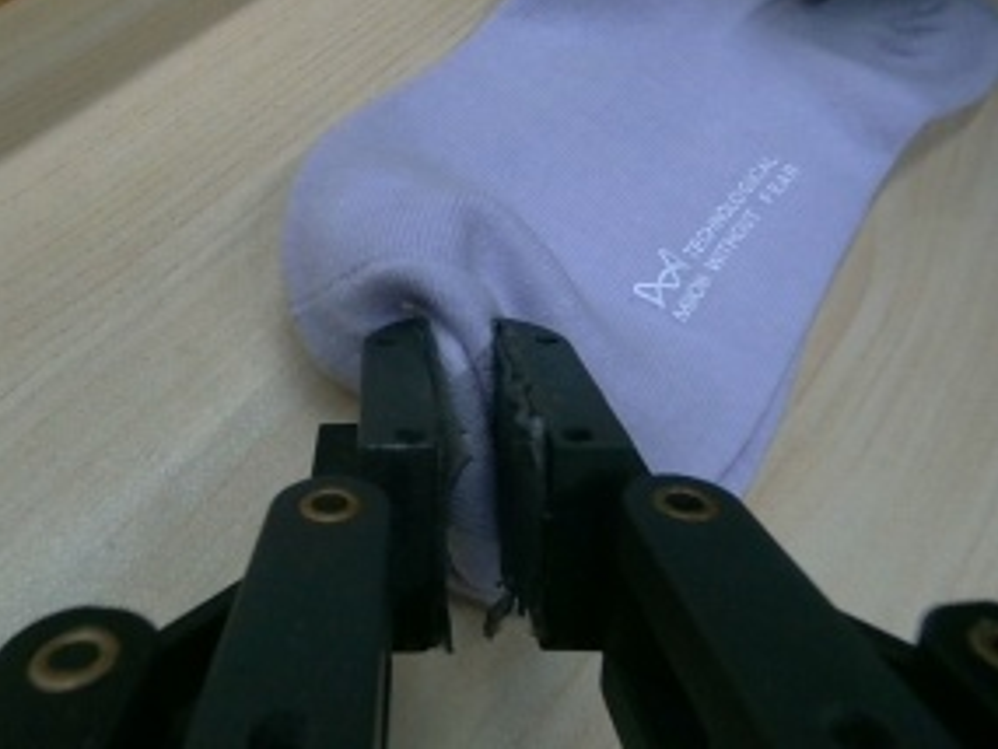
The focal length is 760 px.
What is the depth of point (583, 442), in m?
0.073
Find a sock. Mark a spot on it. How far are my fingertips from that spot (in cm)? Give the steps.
Where the fingertips would meet: at (464, 379), depth ≈ 11.4 cm
Sock: at (607, 183), depth ≈ 13.0 cm
Forward = object depth − fingertip depth = 13.0 − 11.4 = 1.6 cm
Right of the fingertips ≈ 2.6 cm
Down from the fingertips ≈ -3.2 cm
Total distance = √(forward² + right² + down²) = √(1.6² + 2.6² + (-3.2)²) = 4.4 cm
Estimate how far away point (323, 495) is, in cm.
7.0
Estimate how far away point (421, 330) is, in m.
0.097
